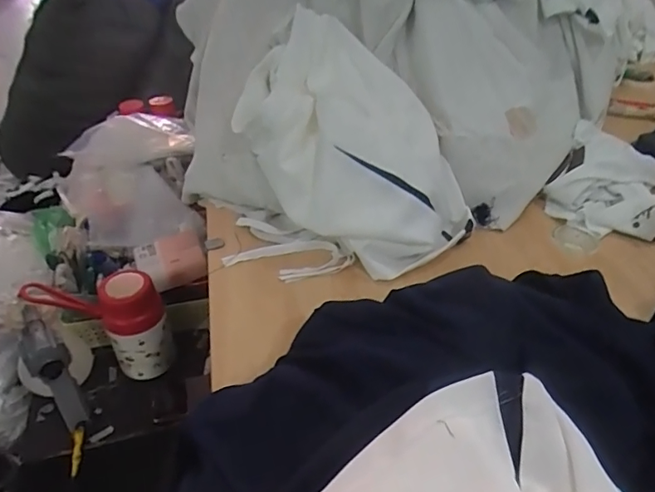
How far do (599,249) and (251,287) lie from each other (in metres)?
0.46

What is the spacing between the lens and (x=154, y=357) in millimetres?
907

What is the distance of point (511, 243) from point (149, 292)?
1.909ft

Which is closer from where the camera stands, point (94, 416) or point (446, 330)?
point (446, 330)

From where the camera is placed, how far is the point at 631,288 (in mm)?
584

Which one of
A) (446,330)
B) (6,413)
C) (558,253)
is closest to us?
(446,330)

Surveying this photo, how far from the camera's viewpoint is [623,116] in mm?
922

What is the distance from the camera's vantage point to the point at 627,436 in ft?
1.22

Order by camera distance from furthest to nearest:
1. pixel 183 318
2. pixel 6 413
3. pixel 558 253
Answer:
pixel 6 413 > pixel 183 318 > pixel 558 253

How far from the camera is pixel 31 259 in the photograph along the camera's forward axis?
1.36 meters

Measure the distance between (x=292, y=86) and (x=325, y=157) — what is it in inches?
6.18

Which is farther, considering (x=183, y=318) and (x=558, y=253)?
(x=183, y=318)

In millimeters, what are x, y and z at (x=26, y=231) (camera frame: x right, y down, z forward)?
(-873, -42, 1497)

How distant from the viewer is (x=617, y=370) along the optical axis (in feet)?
1.43

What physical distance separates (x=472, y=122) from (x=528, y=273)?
0.30 meters

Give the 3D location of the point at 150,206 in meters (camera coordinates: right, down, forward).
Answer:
(-0.375, -0.084, 1.079)

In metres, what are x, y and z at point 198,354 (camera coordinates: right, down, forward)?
(-0.249, 0.211, 0.979)

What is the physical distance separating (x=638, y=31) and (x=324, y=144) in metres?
1.03

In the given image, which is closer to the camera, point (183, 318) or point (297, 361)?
point (297, 361)

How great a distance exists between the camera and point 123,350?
2.901 ft

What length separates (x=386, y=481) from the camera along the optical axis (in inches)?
11.75

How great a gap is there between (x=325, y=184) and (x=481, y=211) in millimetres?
233

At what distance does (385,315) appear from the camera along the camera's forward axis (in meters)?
0.45
